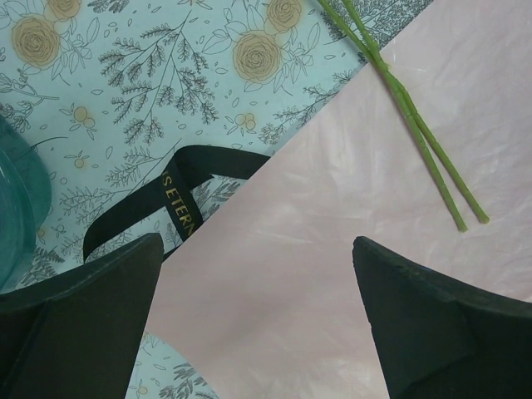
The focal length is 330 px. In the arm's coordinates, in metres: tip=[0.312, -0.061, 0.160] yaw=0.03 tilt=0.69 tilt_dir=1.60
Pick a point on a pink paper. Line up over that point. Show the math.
Pink paper: pixel (258, 302)
Spot straight below the gripper: (258, 195)
Gap right in the image ≈ 0.000 m
Gap up in the image ≈ -0.105 m
Image right, in the arm's axes = (cos(yaw), sin(yaw)) = (cos(0.03), sin(0.03)) = (1.000, 0.030)
Image up, in the arm's axes = (-sin(yaw), cos(yaw)) = (-0.030, 1.000)
Move = gap right × image right + gap up × image up = 0.000 × (1.000, 0.030) + (-0.105) × (-0.030, 1.000) = (0.003, -0.105) m
Goal = tip + move = (0.312, -0.061) + (0.003, -0.105) = (0.315, -0.166) m
Distance to move = √(0.003² + (-0.105)²) = 0.105 m
Lined up already (within 0.02 m)? 0.105 ≥ 0.02, so no
